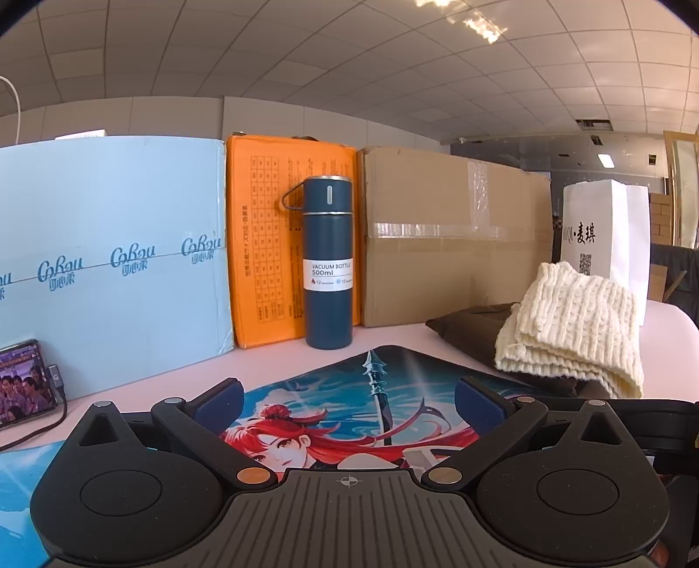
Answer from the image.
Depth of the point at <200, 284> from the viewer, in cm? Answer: 36.0
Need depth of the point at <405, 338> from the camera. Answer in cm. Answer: 45.1
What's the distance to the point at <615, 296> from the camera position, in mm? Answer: 343
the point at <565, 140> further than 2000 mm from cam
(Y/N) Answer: Y
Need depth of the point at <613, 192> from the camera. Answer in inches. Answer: 16.1
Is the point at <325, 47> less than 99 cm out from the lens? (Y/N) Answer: N
